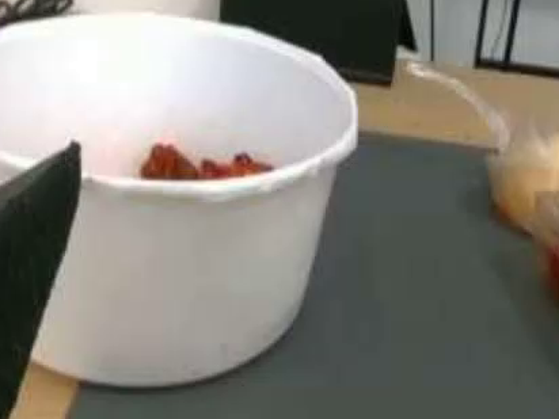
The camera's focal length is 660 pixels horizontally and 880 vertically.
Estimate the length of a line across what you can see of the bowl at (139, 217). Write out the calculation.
Real size ≈ 22.1 cm
Edges: (139, 14), (139, 385)
Size in the image = 385 - 14 = 371 px
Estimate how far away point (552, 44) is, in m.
3.22
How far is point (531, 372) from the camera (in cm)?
37.1
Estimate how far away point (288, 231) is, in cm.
32.2
